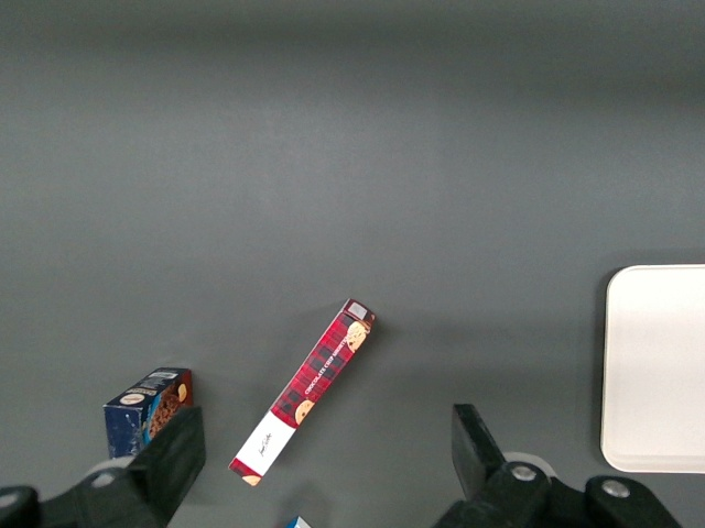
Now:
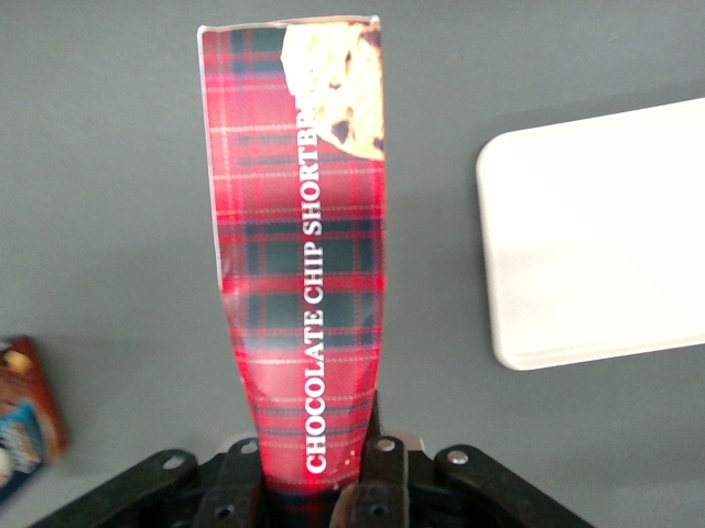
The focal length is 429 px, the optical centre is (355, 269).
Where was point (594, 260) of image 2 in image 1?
[698, 380]
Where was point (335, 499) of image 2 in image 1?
moved
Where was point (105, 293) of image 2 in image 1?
[263, 343]
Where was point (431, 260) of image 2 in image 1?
[551, 358]
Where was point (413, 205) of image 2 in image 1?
[543, 309]
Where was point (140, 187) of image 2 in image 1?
[316, 260]
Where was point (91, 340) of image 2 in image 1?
[241, 382]
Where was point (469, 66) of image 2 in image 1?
[607, 205]
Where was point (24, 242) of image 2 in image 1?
[208, 290]
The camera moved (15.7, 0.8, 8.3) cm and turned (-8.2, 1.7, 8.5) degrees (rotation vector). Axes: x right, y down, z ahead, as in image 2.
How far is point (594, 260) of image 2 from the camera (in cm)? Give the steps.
Match in image 1: (698, 380)
Lens distortion: small
With the camera's turn undone = (698, 380) rotated by (8.2, -1.7, -8.5) degrees = (679, 266)
Shift in x = 679 − 594 = 85 px
Pixels from centre = 679 − 355 = 324 px
Depth = (focal length × move right − pixels from centre × move ahead) ÷ shift = (429 × 15.7 − 324 × 8.3) ÷ 85 = (6735.3 − 2689.2) ÷ 85 = 4046.1 ÷ 85 = 47.6 cm
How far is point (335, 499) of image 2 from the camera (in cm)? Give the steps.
Match in image 1: it moved, so can't triangulate
Depth ≈ 10.5 cm
